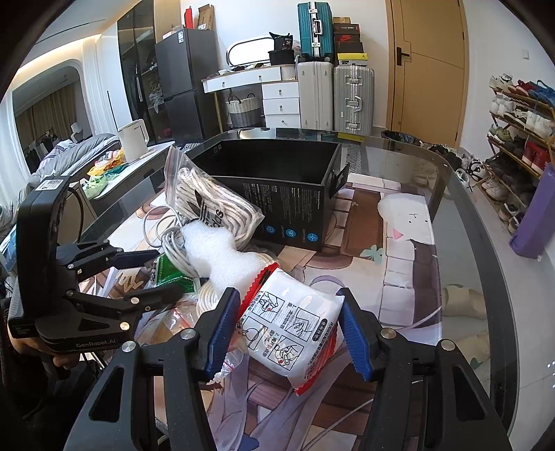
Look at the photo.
**i need the depth for the open black box at x=278, y=187
I need it in cm. No need to be exact. Spell it out.**
Seventeen centimetres.

**What's the range from the camera to point x=173, y=331 in cm? No need to be exact. Spell it out.**
Fifteen centimetres.

**which is deeper point x=162, y=84 or point x=382, y=245**
Point x=162, y=84.

**Am I right that point x=290, y=422 is closer to the camera than point x=422, y=124, or not? Yes or no?**
Yes.

**Guess how far point x=303, y=287 is from the lens. I need it in cm. No need to be exact. Spell it out.**
Eleven centimetres.

**Using depth, how far is the open black box at x=278, y=187 from point x=382, y=245 in cm? No need to be exact. Spell it out.**
Thirteen centimetres.

**Point x=120, y=313 is how far from the camera in cm? No need to be exact. Spell it out.**
Twelve centimetres.

**Next, the distance between point x=120, y=313 and point x=290, y=422. I need it in cm. No need to be exact. Spell it out.**
Fourteen centimetres.

